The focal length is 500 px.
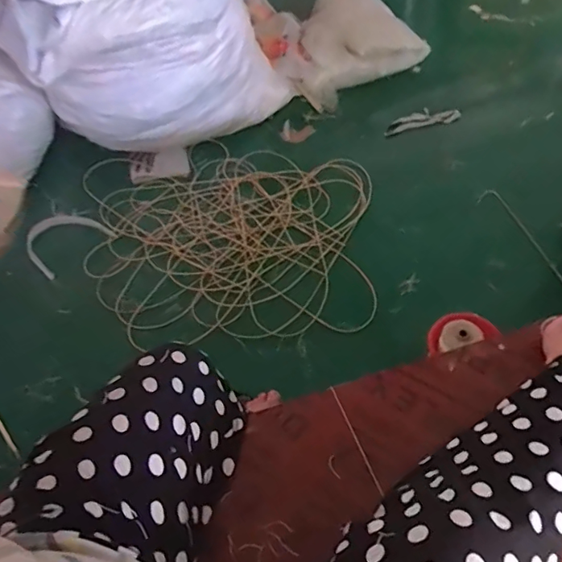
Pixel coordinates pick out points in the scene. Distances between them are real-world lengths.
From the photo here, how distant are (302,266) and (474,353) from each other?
99.9cm

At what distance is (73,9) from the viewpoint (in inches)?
61.82

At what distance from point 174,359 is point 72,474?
0.568ft

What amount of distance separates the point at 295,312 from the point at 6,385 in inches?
32.90

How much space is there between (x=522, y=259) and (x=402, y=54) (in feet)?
3.674

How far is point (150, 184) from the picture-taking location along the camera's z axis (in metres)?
1.967

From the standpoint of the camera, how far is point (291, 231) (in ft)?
5.640

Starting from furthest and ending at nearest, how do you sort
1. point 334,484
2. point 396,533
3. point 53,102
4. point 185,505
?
point 53,102 > point 334,484 > point 185,505 > point 396,533

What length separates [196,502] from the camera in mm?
538

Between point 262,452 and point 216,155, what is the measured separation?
5.350 ft

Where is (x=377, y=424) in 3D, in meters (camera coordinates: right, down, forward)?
(0.121, 0.181, 0.632)

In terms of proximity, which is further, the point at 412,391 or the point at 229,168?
the point at 229,168

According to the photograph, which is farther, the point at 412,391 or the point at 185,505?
the point at 412,391

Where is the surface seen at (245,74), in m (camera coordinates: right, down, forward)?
(-0.136, -0.799, 1.938)

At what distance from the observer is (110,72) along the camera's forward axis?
5.813 ft

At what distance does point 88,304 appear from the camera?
161.7 cm

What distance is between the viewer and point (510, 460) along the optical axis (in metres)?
0.496

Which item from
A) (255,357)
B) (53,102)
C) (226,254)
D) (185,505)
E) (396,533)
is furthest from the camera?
(53,102)

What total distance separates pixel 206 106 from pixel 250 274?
0.767 metres

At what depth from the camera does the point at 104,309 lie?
161.2cm

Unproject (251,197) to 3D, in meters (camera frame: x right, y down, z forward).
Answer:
(-0.108, -0.307, 1.846)

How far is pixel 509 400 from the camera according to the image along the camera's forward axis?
0.591 metres
